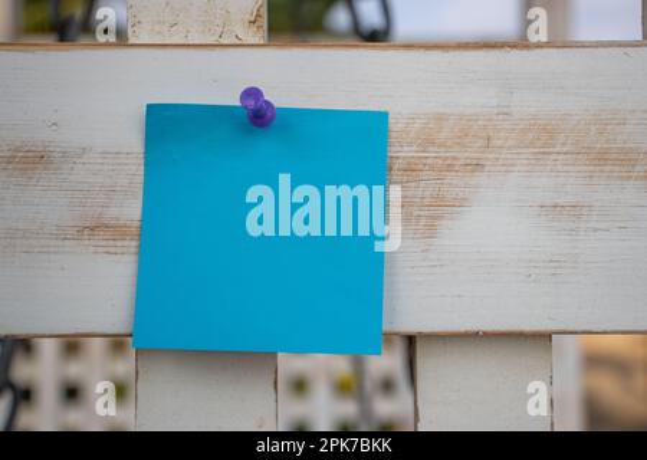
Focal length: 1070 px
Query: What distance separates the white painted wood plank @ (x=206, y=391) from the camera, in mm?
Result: Around 349 mm.
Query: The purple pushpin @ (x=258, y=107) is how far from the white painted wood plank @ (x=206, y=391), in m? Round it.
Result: Around 0.09 m.
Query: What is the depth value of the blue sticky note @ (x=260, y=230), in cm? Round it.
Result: Around 33 cm.
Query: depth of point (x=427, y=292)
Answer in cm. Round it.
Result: Around 34 cm.
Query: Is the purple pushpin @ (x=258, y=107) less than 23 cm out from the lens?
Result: No.
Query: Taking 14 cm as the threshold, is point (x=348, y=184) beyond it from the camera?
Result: Yes.
